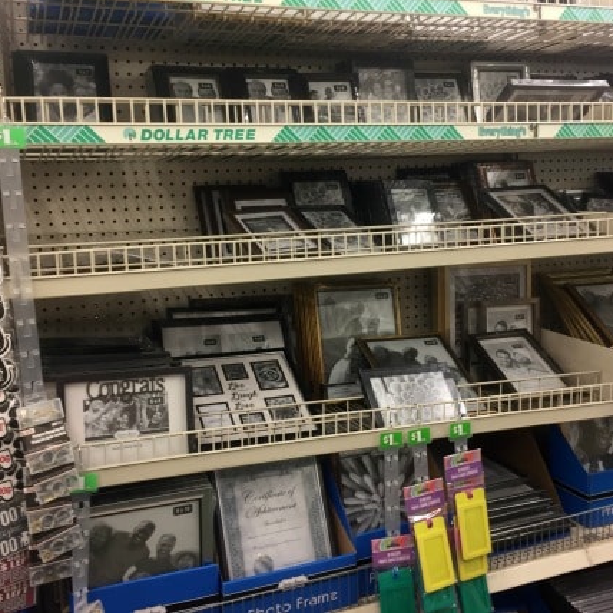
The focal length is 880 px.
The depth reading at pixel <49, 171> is 6.3 ft.
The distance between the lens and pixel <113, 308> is 6.5 ft.
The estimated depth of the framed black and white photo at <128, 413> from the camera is 5.5 ft.
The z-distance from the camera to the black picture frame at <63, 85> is 5.9 ft.
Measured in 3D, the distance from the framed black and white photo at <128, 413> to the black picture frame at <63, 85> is 2.2 ft.
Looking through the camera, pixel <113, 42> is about 6.3 ft away.
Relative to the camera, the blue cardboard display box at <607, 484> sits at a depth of 6.7 ft.
